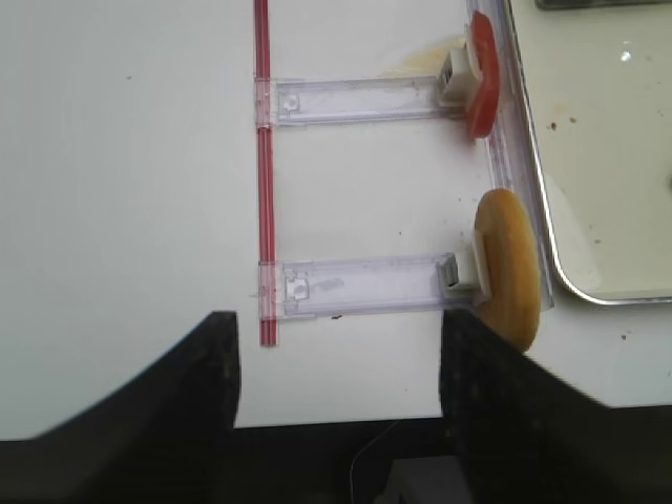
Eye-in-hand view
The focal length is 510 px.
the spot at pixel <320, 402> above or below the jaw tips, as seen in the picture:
Below
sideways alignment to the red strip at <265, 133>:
Left 5.0cm
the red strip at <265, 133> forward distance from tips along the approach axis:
27.0cm
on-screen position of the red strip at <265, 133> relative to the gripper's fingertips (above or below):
Above
